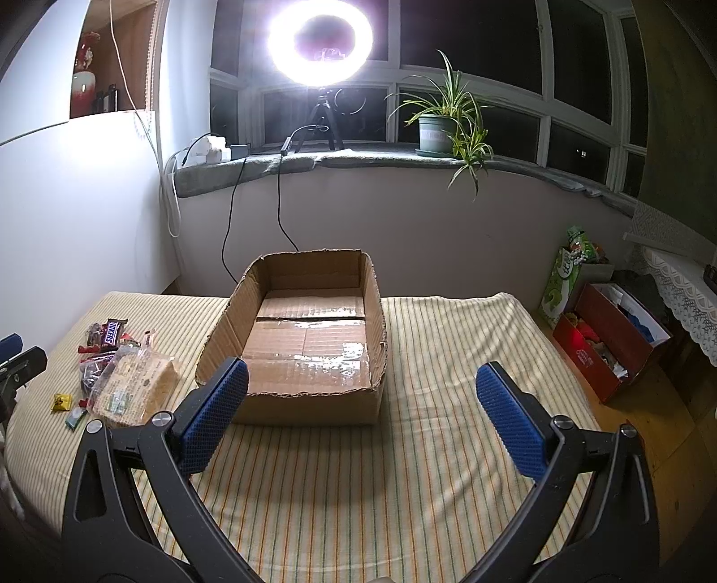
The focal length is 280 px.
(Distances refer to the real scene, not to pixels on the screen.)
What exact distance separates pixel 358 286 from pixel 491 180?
0.461 metres

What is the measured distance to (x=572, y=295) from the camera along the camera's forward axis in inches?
25.17

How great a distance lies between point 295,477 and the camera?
0.612 ft

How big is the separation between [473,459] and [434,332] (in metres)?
0.183

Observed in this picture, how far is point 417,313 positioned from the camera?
0.386 meters

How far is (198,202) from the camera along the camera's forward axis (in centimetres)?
63.5

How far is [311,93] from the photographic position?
3.805 feet

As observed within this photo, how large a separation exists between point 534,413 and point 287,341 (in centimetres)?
30.7

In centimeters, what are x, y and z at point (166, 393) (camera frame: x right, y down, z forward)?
(-21.9, 12.6, 23.8)

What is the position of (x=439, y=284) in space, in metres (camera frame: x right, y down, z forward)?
(0.224, 0.003, 0.758)

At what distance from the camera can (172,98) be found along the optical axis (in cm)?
54.2

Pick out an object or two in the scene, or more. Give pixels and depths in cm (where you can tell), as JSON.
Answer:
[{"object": "bright ring light", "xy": [320, 42]}, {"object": "potted plant", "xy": [442, 128]}, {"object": "red box", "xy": [609, 340]}, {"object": "green bag", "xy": [567, 278], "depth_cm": 65.4}]

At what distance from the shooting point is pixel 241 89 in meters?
1.032

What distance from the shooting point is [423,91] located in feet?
3.620

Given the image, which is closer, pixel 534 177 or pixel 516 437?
pixel 516 437

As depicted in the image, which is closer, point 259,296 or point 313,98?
point 259,296

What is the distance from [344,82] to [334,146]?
71.9 cm

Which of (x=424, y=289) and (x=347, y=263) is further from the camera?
(x=424, y=289)
